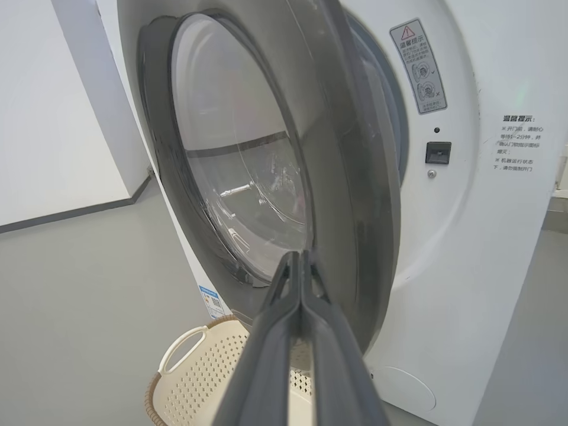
Input: I'm trying to tell which is farther from the camera, the surface at (x=470, y=141) or the surface at (x=23, y=281).
Output: That would be the surface at (x=23, y=281).
Input: Which of these two is further from the camera: the surface at (x=442, y=281), the surface at (x=64, y=17)?
Output: The surface at (x=64, y=17), I'd say.
Input: If you measured straight from the surface at (x=23, y=281) to the surface at (x=64, y=17) with a ruler, what would you get?
Output: Around 116.2 cm.
Input: In this photo, does the surface at (x=550, y=67) lie less than 8 cm from the point the shot was taken from? Write 1 for yes and 0 for no.
Output: 0
Input: Less than 100 cm from the camera: is that where the surface at (x=53, y=370) is? Write 1 for yes and 0 for no.
Output: 1
Input: What depth would a depth sensor at the camera report for the surface at (x=5, y=146)?
Output: 139.4 cm from the camera.
Input: how far the surface at (x=550, y=67) from the surface at (x=442, y=281)
Output: About 21.9 cm, straight-line.
Input: How far is the surface at (x=5, y=146) to the surface at (x=470, y=141)?
Output: My estimate is 195.2 cm.
